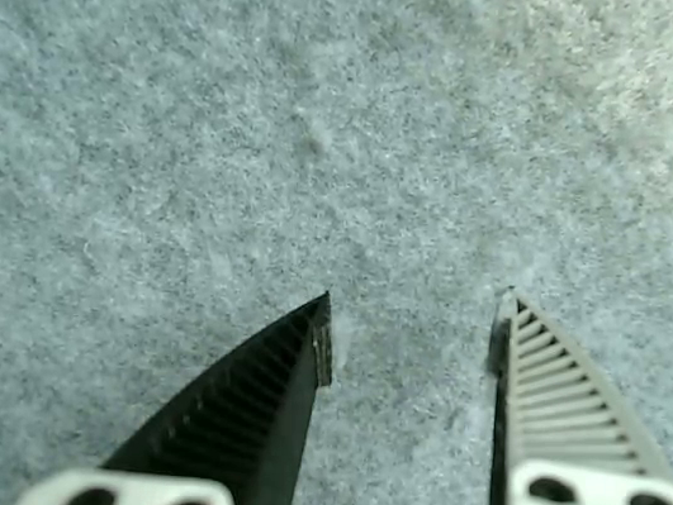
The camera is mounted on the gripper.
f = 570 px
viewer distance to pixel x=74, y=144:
14 centimeters.
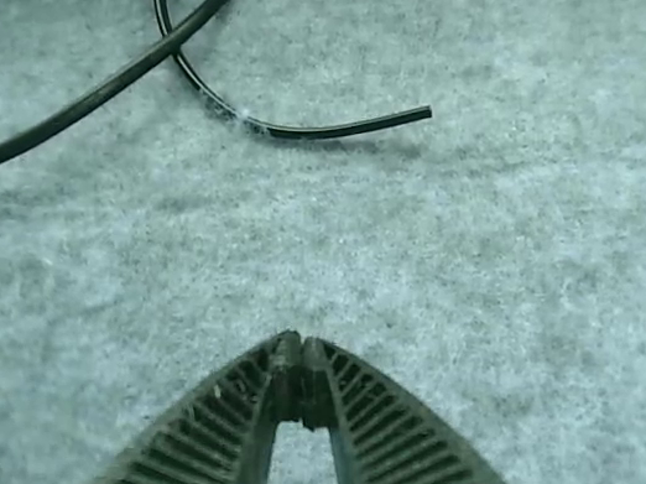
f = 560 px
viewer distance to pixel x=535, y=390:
15 centimeters.
